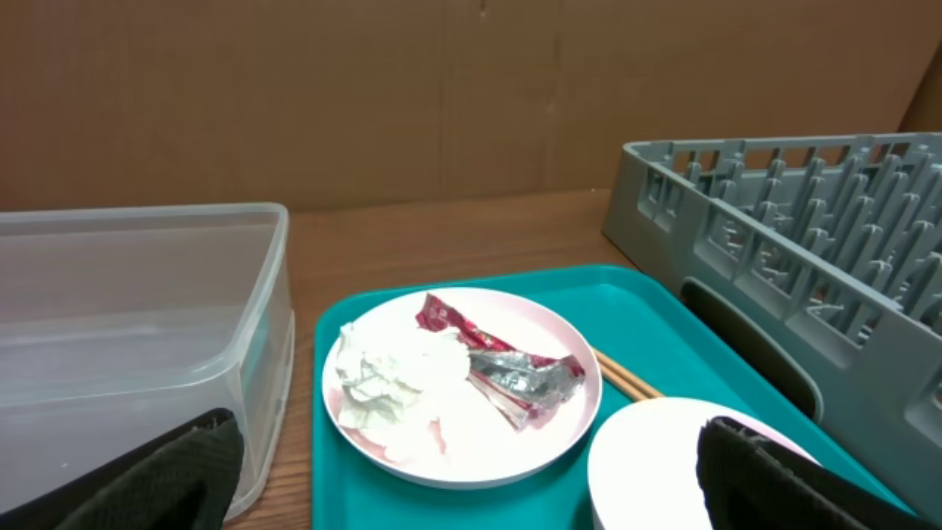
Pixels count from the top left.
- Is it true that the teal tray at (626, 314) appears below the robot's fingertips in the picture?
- No.
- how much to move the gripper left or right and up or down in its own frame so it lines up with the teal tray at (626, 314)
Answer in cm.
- Go 13.5 centimeters to the right and 15.1 centimeters down.
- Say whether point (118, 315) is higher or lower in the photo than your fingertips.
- In the photo, point (118, 315) appears higher than the fingertips.
